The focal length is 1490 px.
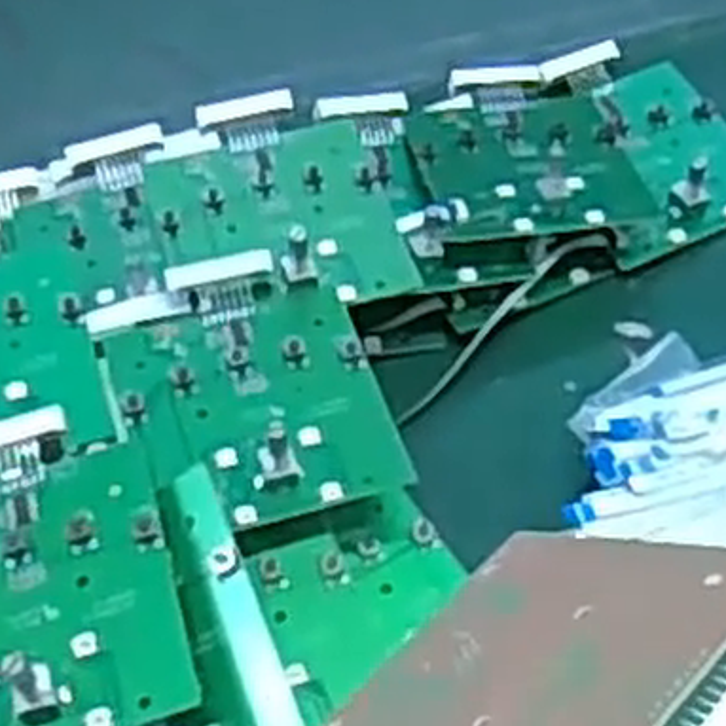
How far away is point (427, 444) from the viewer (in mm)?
475

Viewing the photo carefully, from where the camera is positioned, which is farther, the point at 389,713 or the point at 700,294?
the point at 700,294

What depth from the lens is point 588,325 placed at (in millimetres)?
509

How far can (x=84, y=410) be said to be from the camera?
449 millimetres

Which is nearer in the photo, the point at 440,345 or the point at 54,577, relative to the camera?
the point at 54,577

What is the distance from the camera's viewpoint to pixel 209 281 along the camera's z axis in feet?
1.56

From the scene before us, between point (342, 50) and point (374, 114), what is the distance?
0.375 feet

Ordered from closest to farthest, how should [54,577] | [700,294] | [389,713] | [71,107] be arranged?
[389,713] → [54,577] → [700,294] → [71,107]

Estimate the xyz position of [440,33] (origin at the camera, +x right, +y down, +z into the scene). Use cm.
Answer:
(3.4, -14.6, 65.2)

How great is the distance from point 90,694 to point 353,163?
0.22 m

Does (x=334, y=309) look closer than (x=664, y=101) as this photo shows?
Yes

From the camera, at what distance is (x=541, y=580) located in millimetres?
301

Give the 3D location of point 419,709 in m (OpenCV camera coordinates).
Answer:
(0.011, 0.065, 0.283)

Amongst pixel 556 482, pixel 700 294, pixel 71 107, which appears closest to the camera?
pixel 556 482

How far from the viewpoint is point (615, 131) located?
550mm

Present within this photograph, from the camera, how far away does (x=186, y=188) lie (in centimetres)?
50.7

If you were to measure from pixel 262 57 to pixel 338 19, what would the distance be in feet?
0.13

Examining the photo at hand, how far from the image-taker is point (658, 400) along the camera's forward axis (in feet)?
1.54

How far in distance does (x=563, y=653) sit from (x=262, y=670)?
140mm

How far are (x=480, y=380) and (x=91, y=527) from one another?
0.15 metres

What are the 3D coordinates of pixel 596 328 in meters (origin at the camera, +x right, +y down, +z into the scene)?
(0.080, -0.012, 0.508)

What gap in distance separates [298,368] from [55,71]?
243mm

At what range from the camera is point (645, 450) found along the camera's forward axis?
0.46 meters
